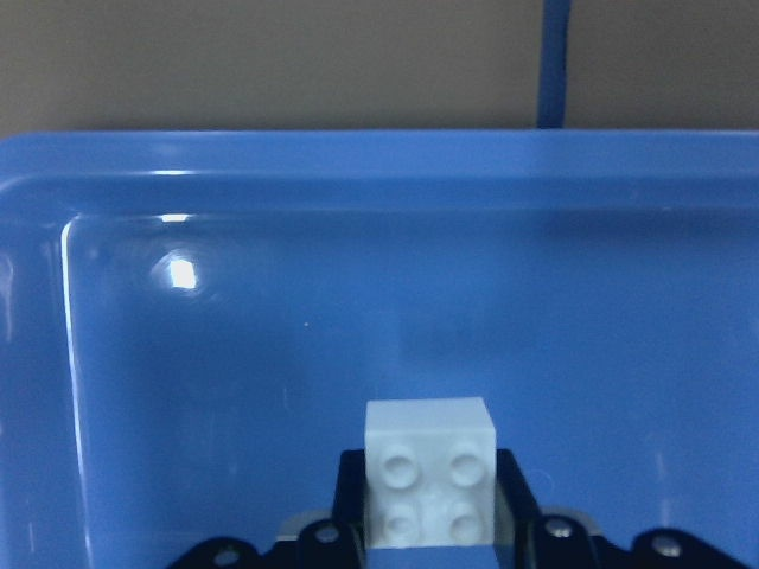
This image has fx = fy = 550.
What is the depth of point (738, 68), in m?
0.179
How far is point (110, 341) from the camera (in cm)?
18.0
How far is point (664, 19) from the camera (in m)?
0.176
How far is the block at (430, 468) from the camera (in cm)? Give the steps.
Actual span ≈ 3.7 cm
Edges: (430, 400), (430, 545)
Span in the image = 545 - 400 = 145 px
Depth = focal length * actual span / span in the image = 550 * 3.7 / 145 = 14.0 cm
